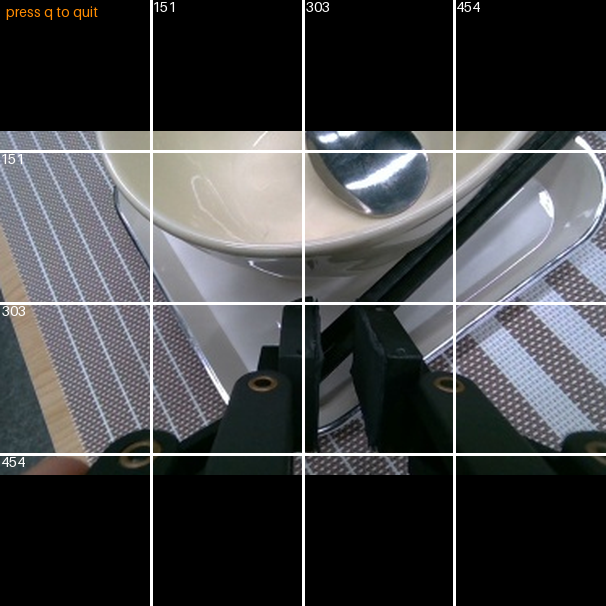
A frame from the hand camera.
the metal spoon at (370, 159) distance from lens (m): 0.124
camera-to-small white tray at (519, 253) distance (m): 0.131
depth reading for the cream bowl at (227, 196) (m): 0.142
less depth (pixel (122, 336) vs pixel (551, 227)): pixel (551, 227)
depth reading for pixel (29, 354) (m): 0.163
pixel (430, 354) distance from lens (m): 0.127
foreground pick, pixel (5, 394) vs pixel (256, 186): pixel (256, 186)
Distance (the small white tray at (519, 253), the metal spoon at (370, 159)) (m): 0.066
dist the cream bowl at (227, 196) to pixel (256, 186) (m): 0.014
